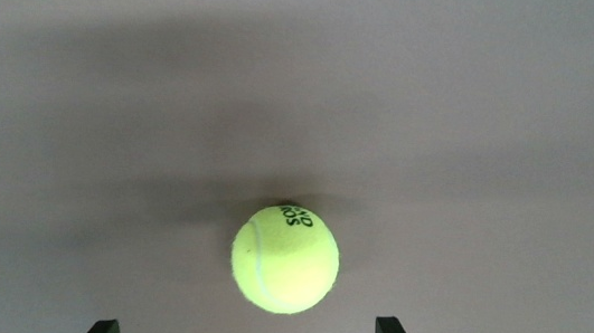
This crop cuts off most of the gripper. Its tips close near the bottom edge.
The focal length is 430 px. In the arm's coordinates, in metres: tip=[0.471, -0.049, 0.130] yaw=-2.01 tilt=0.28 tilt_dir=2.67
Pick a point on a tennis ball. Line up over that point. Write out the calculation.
Tennis ball: pixel (285, 250)
Going straight down, the gripper lands at: (260, 175)
Offset right in the image ~ 0.016 m
Offset up in the image ~ -0.028 m
Image right, in the arm's axes = (cos(yaw), sin(yaw)) = (cos(-2.01), sin(-2.01)) = (-0.425, -0.905)
Image up, in the arm's axes = (-sin(yaw), cos(yaw)) = (0.905, -0.425)
Move = offset right * image right + offset up * image up = 0.016 * (-0.425, -0.905) + (-0.028) * (0.905, -0.425) = (-0.032, -0.003) m
Target = tip + move = (0.471, -0.049) + (-0.032, -0.003) = (0.439, -0.052) m
Length of the move = sqrt((-0.032)**2 + (-0.003)**2) = 0.032 m
Lined up before moving (within 0.02 m)? 0.032 >= 0.02, so no
